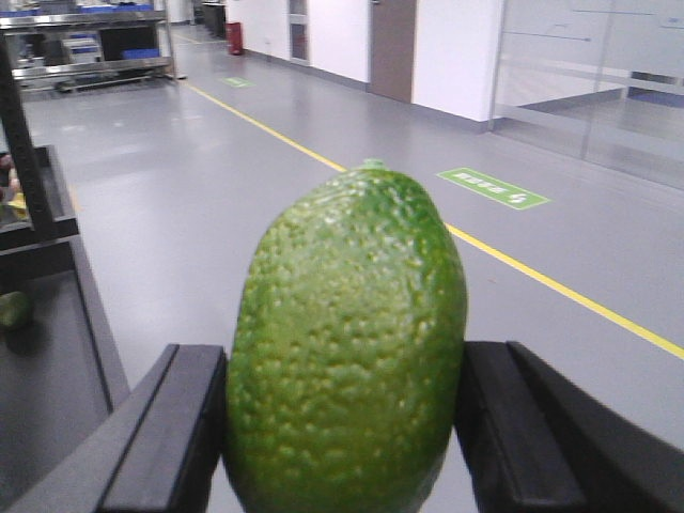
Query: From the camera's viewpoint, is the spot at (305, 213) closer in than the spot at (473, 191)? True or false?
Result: true
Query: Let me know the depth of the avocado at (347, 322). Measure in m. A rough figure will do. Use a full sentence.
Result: Along the camera's viewing axis, the avocado at (347, 322) is 0.1 metres out.
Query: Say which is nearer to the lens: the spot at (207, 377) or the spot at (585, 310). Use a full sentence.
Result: Weighing the spot at (207, 377) against the spot at (585, 310) for camera distance, the nearer is the spot at (207, 377).
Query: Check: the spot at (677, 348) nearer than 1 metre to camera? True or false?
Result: false
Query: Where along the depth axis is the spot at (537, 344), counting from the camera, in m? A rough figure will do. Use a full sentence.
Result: The spot at (537, 344) is at a depth of 2.0 metres.
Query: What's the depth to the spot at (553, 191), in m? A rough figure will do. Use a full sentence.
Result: The distance from the camera to the spot at (553, 191) comes out to 3.4 metres.
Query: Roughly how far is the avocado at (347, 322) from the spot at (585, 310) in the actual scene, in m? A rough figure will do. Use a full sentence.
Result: Measured in 3D, the distance from the avocado at (347, 322) to the spot at (585, 310) is 2.3 metres.
